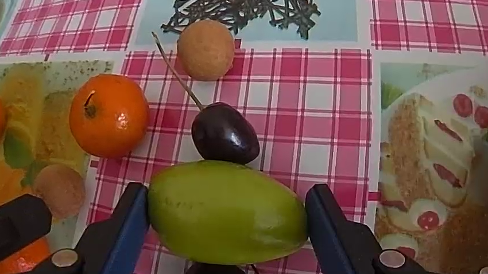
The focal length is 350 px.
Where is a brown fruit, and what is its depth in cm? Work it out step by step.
Location: (206, 43)
Opposite edges: (203, 80), (207, 20)
Size in the image = √((207 - 203)² + (80 - 20)²) = 60 px
Real size ≈ 2.6 cm
Depth = focal length · real size / size in the image = 350 · 2.6 / 60 = 15.2 cm
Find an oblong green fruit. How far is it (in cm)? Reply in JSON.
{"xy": [209, 212], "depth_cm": 10.7}
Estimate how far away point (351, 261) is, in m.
0.077
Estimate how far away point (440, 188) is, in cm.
11.5
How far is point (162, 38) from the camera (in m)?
0.181
